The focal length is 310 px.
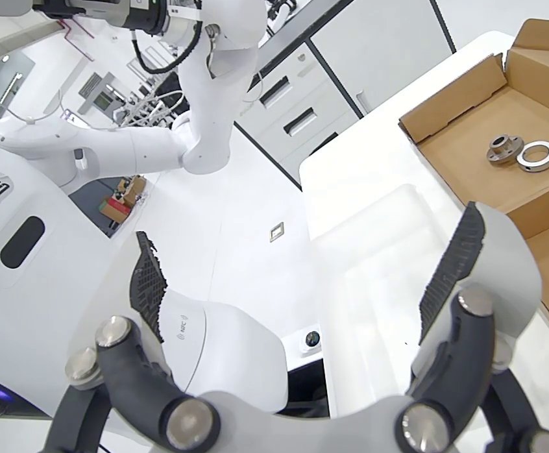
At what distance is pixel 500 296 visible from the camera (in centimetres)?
7.1

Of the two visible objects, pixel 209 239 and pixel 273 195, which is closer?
pixel 273 195

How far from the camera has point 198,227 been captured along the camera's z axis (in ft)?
11.244

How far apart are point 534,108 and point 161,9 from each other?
1.882 feet

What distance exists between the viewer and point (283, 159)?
4.052ft

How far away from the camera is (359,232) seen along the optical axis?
0.497m

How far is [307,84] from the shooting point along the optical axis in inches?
39.94

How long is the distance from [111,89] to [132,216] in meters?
2.415

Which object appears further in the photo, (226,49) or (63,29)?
(63,29)

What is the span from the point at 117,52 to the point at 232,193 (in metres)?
4.380

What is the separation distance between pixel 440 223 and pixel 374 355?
228 millimetres

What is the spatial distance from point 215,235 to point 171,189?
2441 millimetres

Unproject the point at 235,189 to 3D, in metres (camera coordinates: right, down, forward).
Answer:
(-0.436, -0.381, 3.307)

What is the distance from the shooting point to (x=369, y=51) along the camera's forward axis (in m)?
0.935

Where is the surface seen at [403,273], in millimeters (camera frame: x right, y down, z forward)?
(196, 75, 472)

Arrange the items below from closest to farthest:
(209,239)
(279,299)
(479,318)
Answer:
(479,318) < (279,299) < (209,239)

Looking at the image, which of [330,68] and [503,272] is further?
[330,68]

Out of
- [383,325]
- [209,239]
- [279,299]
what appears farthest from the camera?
[209,239]

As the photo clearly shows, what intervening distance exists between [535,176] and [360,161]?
0.386 m

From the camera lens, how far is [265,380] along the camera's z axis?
20.78 inches

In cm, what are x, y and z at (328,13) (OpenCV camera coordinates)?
(14.6, -61.9, 85.4)

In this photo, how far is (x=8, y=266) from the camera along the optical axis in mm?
333

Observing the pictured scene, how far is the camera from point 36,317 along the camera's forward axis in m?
0.340
